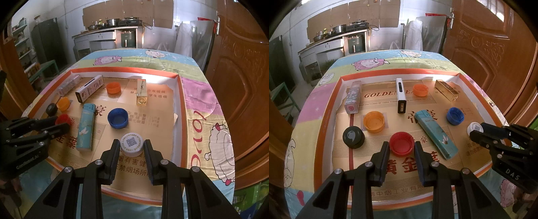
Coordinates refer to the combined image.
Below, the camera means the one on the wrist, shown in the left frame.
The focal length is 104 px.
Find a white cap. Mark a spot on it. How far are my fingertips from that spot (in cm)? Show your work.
Where the fingertips would meet: at (133, 144), depth ≈ 12.9 cm
White cap: at (132, 146), depth ≈ 11.7 cm
Ahead = object depth − fingertip depth = 11.7 − 12.9 = -1.2 cm
Right of the fingertips ≈ -0.2 cm
Down from the fingertips ≈ -0.1 cm
Straight-line distance = √(ahead² + right² + down²) = √((-1.2)² + (-0.2)² + (-0.1)²) = 1.2 cm
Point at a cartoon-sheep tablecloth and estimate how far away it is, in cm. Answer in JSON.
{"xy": [210, 104], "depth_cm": 18.4}
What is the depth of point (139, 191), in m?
0.10
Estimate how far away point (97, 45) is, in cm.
150.4
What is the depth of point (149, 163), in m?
0.08
